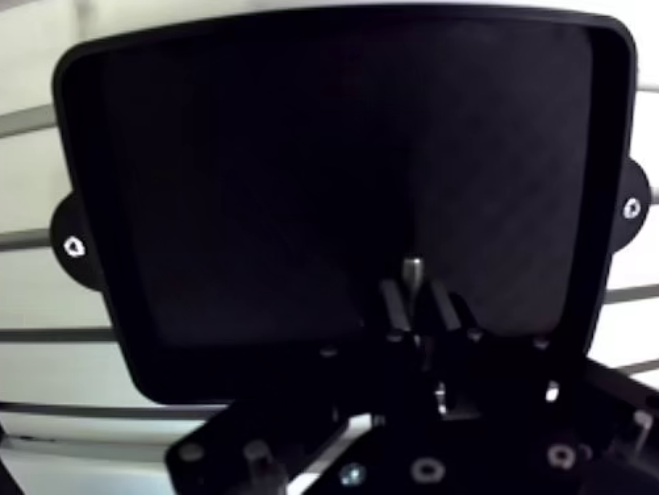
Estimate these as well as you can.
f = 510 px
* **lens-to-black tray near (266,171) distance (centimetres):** 16.9
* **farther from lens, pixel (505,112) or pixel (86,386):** pixel (86,386)
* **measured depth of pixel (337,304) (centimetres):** 19.9
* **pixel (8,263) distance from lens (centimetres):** 19.3
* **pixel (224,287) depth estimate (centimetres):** 19.4
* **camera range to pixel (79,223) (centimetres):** 17.5
